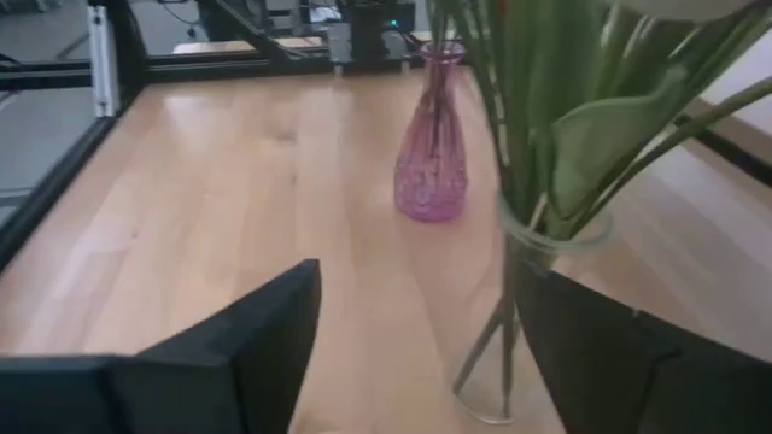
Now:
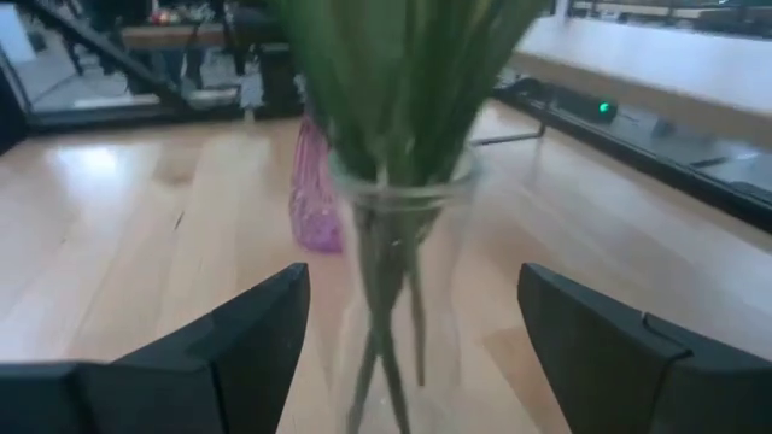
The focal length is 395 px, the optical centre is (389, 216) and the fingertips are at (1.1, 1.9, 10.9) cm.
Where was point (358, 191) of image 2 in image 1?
[514, 228]
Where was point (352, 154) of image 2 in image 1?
[518, 202]
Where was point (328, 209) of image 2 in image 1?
[432, 178]
